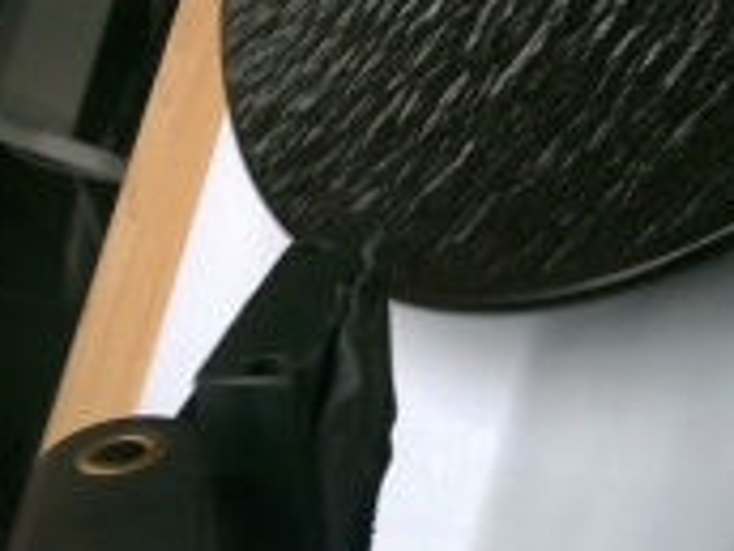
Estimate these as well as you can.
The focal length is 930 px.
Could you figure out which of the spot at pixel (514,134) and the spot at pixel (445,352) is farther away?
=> the spot at pixel (445,352)
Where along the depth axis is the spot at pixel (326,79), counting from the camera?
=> 7.8 inches
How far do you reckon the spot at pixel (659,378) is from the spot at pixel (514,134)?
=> 1.9 inches
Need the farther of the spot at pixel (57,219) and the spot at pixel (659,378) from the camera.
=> the spot at pixel (57,219)
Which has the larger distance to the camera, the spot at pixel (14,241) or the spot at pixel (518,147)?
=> the spot at pixel (14,241)
